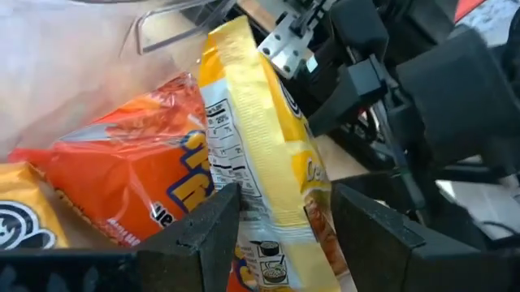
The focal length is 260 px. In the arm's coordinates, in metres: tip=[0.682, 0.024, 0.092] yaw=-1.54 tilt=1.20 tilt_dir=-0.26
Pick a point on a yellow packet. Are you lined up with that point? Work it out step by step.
Yellow packet: at (264, 156)
Spot straight below the gripper: (201, 254)
Offset right in the image ≈ -0.015 m, after correcting for the viewing angle (in raw pixels, the point is right of the landing spot)
Offset up in the image ≈ 0.008 m
Image right, in the arm's axes = (cos(yaw), sin(yaw)) = (cos(-1.54), sin(-1.54)) = (0.031, -1.000)
Image up, in the arm's axes = (-sin(yaw), cos(yaw)) = (1.000, 0.031)
Move = offset right × image right + offset up × image up = -0.015 × (0.031, -1.000) + 0.008 × (1.000, 0.031) = (0.008, 0.015) m
Target = tip + move = (0.682, 0.024) + (0.008, 0.015) = (0.690, 0.039) m
Distance to move = √(0.008² + 0.015²) = 0.017 m
Lined up (within 0.02 m)? 0.017 < 0.02, so yes
